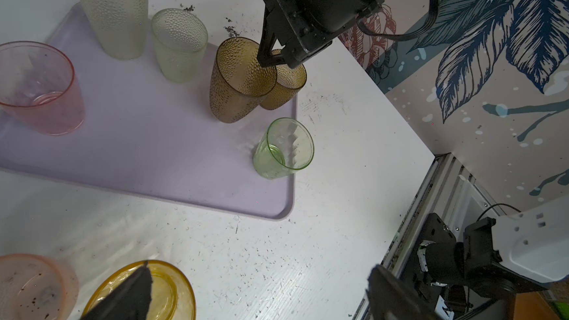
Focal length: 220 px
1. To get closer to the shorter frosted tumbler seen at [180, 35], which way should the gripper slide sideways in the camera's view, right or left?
left
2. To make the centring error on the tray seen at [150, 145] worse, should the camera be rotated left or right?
right
